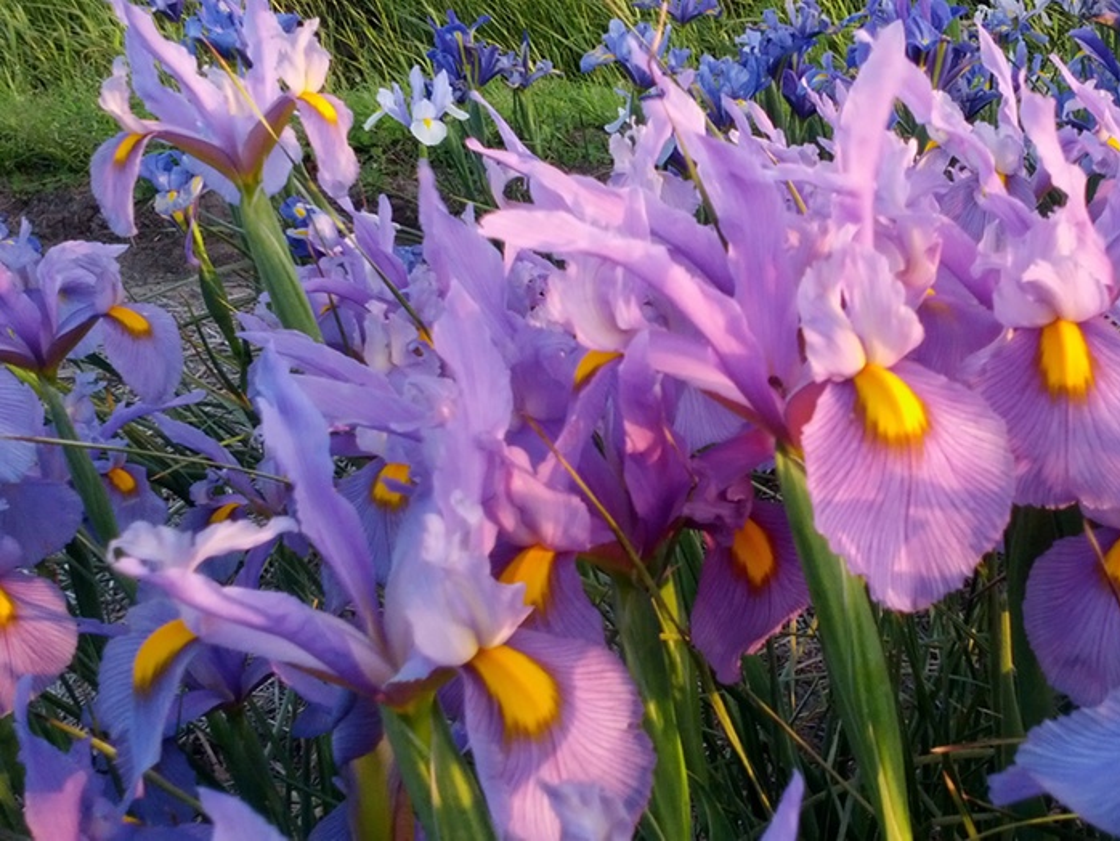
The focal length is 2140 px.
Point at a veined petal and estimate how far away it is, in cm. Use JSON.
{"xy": [908, 488], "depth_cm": 44.1}
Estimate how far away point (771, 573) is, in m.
0.492
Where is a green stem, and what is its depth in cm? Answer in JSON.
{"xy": [87, 495], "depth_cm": 64.1}
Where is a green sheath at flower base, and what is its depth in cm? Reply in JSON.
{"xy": [276, 264], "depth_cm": 68.1}
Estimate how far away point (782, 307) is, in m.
0.461
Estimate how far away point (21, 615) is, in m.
0.576
